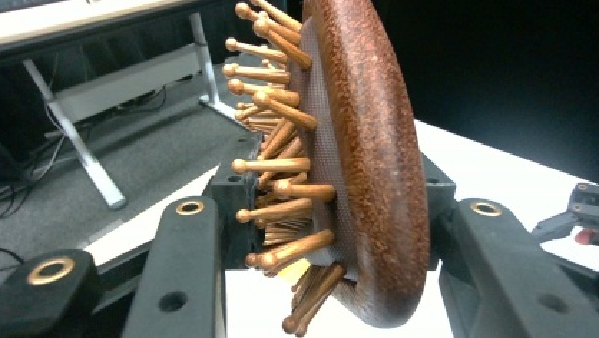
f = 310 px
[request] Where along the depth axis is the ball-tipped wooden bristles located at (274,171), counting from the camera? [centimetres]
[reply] 8.6 cm
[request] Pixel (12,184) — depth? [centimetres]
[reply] 136.7 cm
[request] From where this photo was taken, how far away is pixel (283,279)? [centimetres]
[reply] 34.9 cm
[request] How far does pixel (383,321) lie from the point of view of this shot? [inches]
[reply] 2.7 in
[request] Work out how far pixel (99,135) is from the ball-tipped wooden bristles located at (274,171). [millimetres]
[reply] 1955 mm
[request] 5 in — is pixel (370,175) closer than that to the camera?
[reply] yes
